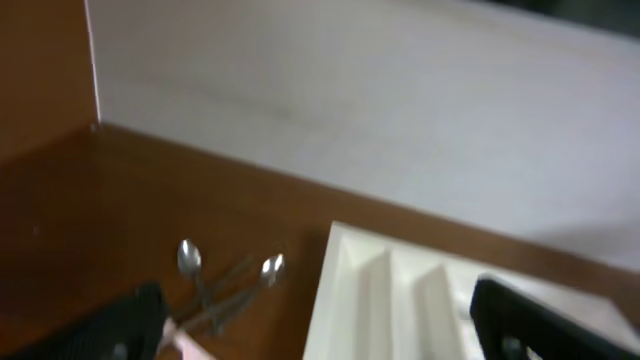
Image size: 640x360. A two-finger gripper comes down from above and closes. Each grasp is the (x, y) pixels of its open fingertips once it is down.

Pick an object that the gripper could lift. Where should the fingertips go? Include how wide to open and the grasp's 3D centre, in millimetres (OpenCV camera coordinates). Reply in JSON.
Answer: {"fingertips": [[173, 272], [201, 254]], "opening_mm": 45, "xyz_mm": [-176, 108, 426]}

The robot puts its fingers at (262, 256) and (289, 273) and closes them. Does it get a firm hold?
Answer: Yes

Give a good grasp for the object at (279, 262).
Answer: [[263, 259], [285, 273]]

